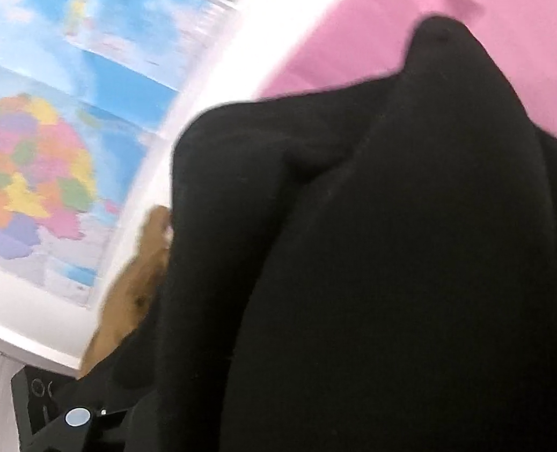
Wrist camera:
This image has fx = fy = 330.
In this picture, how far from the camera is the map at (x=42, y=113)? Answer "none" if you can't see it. The map at (x=42, y=113) sits about 39.7 cm away.
